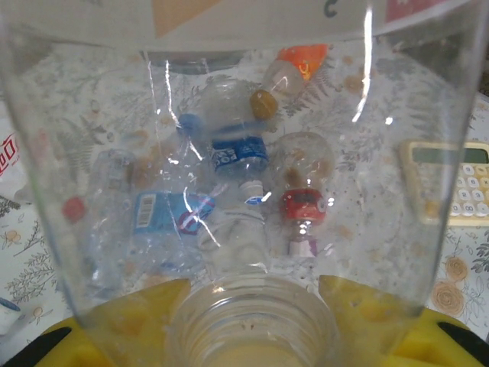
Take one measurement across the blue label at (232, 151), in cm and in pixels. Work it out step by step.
Real span: about 6.6 cm
Edge pixels: (211, 156), (264, 146)
Span in the image = sqrt((264 - 211)^2 + (156 - 146)^2) = 54 px
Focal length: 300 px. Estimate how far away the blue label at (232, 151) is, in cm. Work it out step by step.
Distance from the camera = focal length * real span / span in the image = 300 * 6.6 / 54 = 36.7 cm
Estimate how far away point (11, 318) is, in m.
0.266
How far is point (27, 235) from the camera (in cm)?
33.3
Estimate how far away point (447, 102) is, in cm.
47.0
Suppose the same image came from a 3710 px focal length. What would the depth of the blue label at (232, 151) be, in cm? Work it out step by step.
Distance from the camera = focal length * real span / span in the image = 3710 * 6.6 / 54 = 453.4 cm
